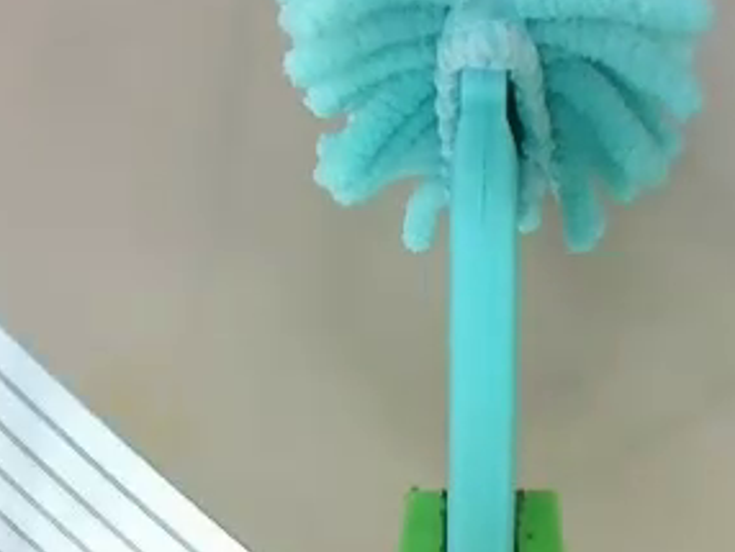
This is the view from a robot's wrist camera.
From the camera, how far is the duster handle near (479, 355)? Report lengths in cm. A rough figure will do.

The camera is 12 centimeters from the duster handle near (479, 355).

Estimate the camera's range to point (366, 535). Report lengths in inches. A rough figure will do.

Roughly 14 inches from the viewpoint.

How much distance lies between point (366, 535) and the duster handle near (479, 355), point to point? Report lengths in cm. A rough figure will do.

I get 26 centimeters.

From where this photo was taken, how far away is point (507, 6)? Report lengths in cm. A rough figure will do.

11 centimeters, roughly.

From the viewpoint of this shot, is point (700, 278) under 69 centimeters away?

Yes.

